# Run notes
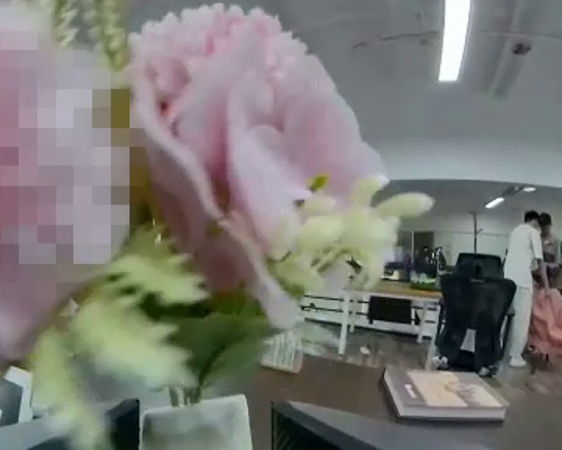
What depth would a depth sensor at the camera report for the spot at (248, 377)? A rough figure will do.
~0.46 m.
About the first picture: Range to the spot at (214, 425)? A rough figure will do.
~0.08 m.
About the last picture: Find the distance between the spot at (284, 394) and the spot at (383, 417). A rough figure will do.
~0.19 m.
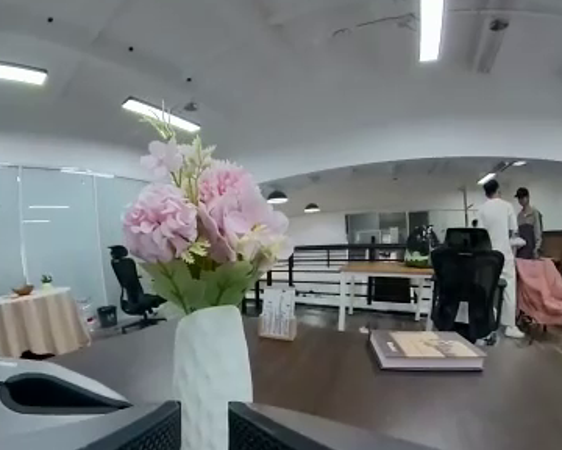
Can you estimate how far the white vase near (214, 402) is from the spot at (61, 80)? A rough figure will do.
~3.98 m.
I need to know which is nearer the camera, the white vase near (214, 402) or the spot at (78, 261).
The white vase near (214, 402).
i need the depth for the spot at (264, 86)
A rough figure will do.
~3.78 m.
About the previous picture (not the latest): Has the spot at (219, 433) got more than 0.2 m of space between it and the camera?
Nope.
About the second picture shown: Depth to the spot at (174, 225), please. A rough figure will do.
~0.12 m.
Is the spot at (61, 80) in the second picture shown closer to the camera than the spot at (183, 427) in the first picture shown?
Nope.
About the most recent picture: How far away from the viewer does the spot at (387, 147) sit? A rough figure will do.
~3.37 m.
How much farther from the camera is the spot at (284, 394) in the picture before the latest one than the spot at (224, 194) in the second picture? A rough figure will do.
0.25 m.
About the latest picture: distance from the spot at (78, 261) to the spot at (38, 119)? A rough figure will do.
~2.15 m.
